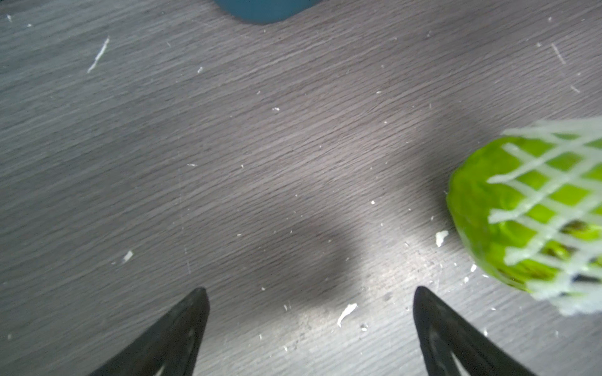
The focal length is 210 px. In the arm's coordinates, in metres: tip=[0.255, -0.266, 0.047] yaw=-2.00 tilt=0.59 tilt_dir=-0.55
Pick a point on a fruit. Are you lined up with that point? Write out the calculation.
Fruit: pixel (472, 202)
Where the gripper would land: (302, 276)
Error right in the image ≈ 0.082 m
Error up in the image ≈ 0.041 m
Image right, in the arm's axes = (cos(yaw), sin(yaw)) = (cos(-2.00), sin(-2.00)) = (-0.416, -0.909)
Image up, in the arm's axes = (-sin(yaw), cos(yaw)) = (0.909, -0.416)
Move = error right × image right + error up × image up = 0.082 × (-0.416, -0.909) + 0.041 × (0.909, -0.416) = (0.003, -0.092) m
Target = tip + move = (0.255, -0.266) + (0.003, -0.092) = (0.258, -0.358) m
Length of the move = √(0.003² + (-0.092)²) = 0.092 m
Lined up (within 0.02 m)? 0.092 ≥ 0.02, so no
